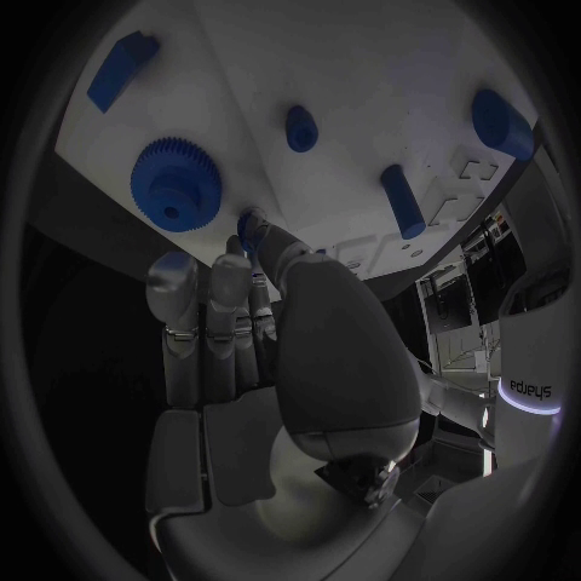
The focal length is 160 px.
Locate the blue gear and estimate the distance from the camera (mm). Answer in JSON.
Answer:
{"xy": [177, 183], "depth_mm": 72}

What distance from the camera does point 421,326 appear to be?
1.11 m

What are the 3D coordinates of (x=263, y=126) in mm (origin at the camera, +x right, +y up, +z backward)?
(-11, 61, -60)

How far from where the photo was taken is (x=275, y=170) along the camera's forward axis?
83mm

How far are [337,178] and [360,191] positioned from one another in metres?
0.02

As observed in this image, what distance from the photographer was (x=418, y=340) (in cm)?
110.1

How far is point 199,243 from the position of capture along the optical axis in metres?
0.15

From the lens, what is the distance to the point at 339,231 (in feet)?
0.55

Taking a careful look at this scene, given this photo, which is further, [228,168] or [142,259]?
[142,259]

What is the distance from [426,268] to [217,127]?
487mm

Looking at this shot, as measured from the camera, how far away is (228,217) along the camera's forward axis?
128 mm

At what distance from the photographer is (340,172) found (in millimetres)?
88

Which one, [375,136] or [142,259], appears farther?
[142,259]

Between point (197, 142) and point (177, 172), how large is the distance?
0.060ft

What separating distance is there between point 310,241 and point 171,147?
0.15 metres

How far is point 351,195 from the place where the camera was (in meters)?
0.10

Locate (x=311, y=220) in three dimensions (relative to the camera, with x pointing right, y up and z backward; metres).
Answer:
(0.020, 0.046, -0.129)

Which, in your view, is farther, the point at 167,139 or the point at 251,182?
the point at 251,182
